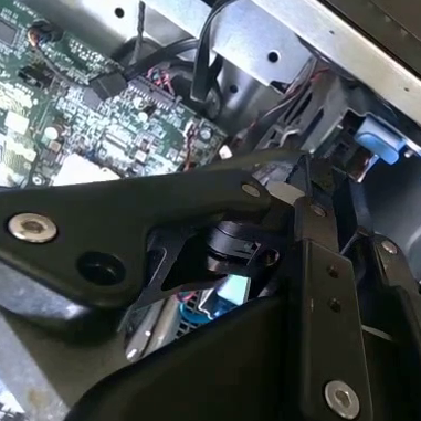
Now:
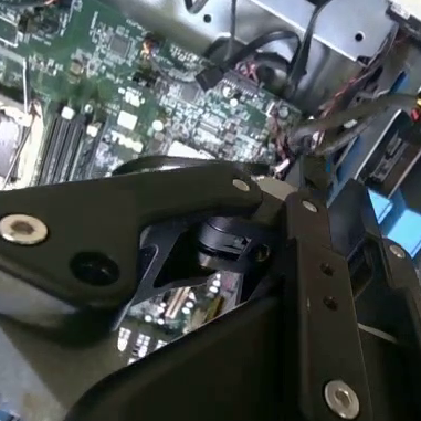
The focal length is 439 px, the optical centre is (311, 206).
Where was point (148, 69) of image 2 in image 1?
[42, 64]
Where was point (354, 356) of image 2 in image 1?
on the gripper
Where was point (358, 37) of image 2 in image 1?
[272, 56]
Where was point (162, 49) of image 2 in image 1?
[59, 42]
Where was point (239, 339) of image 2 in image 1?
on the gripper
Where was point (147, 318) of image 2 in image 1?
hidden
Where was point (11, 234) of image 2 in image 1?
on the gripper
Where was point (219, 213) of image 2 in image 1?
on the gripper
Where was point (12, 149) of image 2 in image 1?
out of view
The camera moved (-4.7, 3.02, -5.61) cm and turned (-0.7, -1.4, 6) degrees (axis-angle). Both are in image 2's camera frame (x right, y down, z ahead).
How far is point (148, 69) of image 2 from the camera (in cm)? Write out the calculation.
Same point in image 1: (42, 64)
Lens distortion: small
Corrected for the turn = (42, 64) rotated by (0.7, 1.4, -6) degrees = (42, 88)
Disparity in x = 42 - 148 = -106 px
Pixels from centre = 42 - 311 = -269 px
Depth = (focal length × move right - pixels from centre × move ahead) / disparity = (439 × (-4.7) - (-269) × (-5.61)) / (-106) = (-2063.3 - 1509.09) / (-106) = -3572.39 / (-106) = 33.7 cm
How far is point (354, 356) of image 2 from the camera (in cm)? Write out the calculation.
Same point in image 1: it moves with the camera, so can't triangulate
Estimated depth ≈ 7.3 cm
